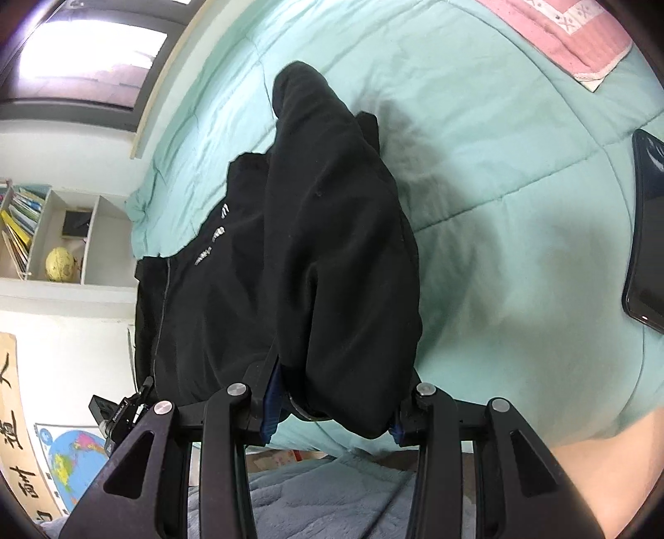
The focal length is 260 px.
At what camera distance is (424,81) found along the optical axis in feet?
0.57

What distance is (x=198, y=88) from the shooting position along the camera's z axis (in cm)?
65.6

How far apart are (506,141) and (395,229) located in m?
0.14

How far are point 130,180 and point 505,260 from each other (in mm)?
1571

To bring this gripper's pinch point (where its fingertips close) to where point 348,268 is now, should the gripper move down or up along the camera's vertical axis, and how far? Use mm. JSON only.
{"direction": "up", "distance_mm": 38}

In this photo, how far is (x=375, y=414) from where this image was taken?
0.07m

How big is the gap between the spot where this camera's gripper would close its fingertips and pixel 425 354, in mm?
73

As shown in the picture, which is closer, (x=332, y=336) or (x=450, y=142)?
(x=332, y=336)

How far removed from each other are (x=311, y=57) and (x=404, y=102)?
0.24 meters

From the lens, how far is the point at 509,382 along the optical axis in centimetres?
11.8

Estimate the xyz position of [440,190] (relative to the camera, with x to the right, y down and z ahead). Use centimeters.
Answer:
(8.0, -6.1, 16.4)

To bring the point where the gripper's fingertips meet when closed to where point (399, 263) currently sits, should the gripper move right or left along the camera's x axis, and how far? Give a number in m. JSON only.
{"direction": "right", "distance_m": 0.023}

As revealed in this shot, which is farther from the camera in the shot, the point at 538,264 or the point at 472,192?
the point at 472,192

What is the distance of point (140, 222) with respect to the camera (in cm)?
109.5

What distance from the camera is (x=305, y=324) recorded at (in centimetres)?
9.1

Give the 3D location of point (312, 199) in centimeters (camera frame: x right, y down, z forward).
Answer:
(-0.7, -3.0, 9.9)

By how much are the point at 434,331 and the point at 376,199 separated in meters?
0.11

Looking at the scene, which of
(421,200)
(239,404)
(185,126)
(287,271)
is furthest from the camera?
(185,126)

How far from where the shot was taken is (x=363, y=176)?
0.331ft

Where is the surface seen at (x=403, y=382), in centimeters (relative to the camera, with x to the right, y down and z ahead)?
(2.4, 3.5, 7.6)

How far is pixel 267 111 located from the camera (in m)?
0.36

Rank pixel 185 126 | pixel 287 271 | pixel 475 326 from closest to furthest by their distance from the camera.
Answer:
pixel 287 271 < pixel 475 326 < pixel 185 126

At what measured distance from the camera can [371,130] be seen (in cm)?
18.4

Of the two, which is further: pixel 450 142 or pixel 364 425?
pixel 450 142

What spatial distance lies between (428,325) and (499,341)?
2.01 inches

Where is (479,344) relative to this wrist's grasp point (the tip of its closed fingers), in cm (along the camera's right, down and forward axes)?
(9.3, 0.8, 0.7)

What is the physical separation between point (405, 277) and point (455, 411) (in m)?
0.05
